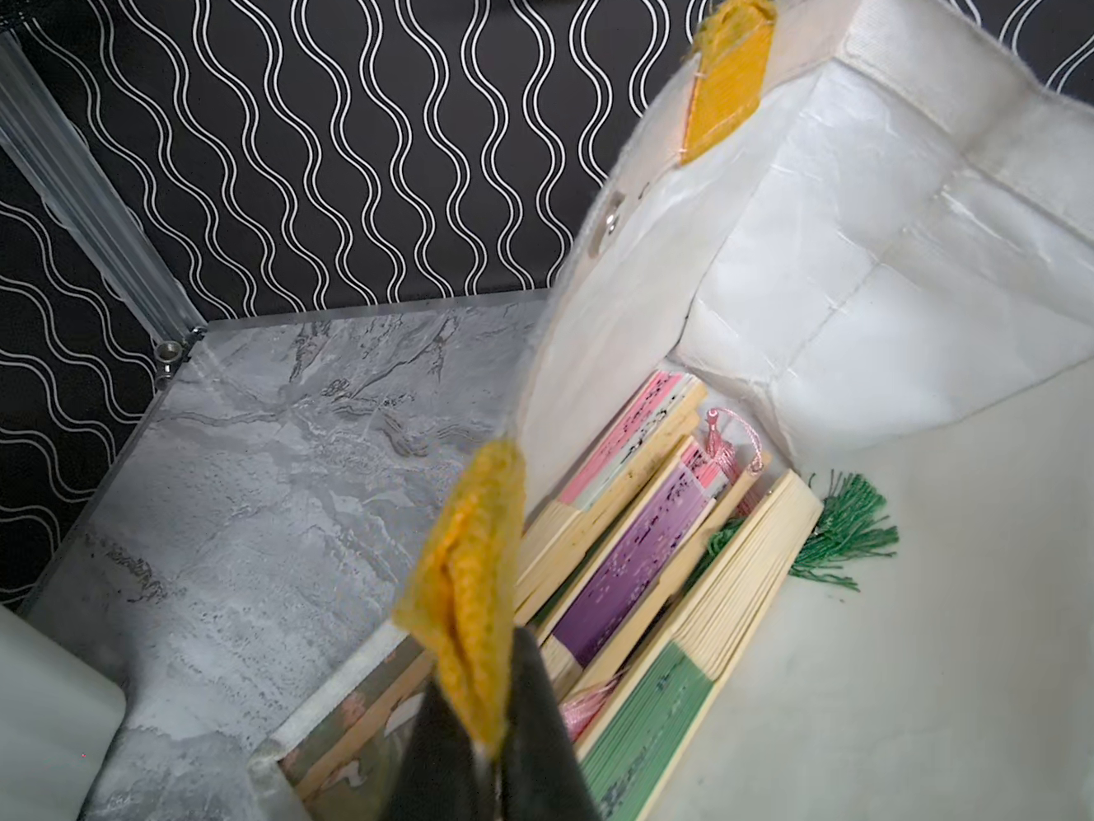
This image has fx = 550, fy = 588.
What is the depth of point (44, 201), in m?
0.462
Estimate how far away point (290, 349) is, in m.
0.509
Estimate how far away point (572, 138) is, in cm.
43.6
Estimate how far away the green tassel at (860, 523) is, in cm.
28.0
